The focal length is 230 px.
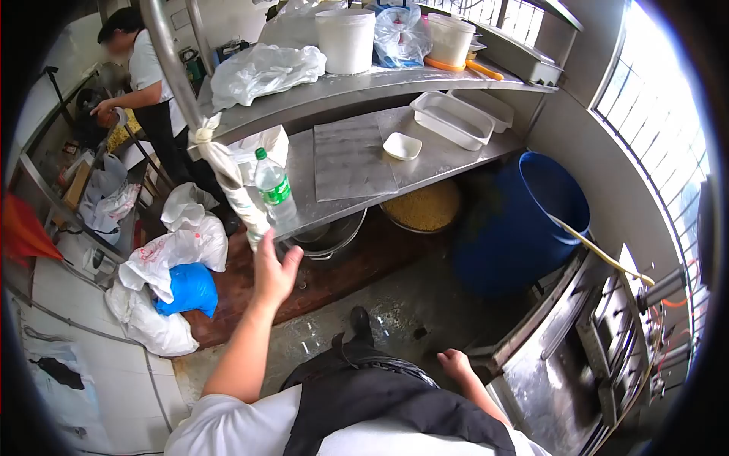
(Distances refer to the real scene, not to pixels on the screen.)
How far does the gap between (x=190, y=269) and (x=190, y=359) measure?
914 mm

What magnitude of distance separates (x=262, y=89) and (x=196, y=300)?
127.0cm

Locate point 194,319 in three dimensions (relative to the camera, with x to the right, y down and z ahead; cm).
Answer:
(-107.9, 56.5, 117.0)

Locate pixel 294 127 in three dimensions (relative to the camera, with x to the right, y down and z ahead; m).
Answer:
(-0.310, -0.501, 1.003)

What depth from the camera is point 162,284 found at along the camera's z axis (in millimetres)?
773

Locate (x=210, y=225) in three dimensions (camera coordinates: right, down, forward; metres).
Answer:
(-1.014, -0.046, 1.367)

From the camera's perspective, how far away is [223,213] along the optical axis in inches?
60.72

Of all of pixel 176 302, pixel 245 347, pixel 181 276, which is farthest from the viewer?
pixel 181 276

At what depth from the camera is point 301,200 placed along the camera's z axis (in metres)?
0.839

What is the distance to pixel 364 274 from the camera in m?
1.500

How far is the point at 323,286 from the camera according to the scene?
1434 mm

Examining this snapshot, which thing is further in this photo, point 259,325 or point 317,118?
point 317,118

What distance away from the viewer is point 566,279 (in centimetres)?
70.2

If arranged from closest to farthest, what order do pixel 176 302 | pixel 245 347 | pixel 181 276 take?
pixel 245 347 → pixel 176 302 → pixel 181 276

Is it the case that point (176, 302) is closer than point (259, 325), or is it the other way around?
point (259, 325)

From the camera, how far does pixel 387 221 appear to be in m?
1.438

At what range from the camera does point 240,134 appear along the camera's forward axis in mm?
402

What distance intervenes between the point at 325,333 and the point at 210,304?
30.05 inches

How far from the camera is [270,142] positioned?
83.5cm

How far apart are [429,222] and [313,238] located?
694mm

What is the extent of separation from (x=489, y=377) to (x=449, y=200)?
3.633 feet

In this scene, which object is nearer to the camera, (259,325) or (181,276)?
(259,325)

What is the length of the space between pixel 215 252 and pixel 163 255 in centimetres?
47.8
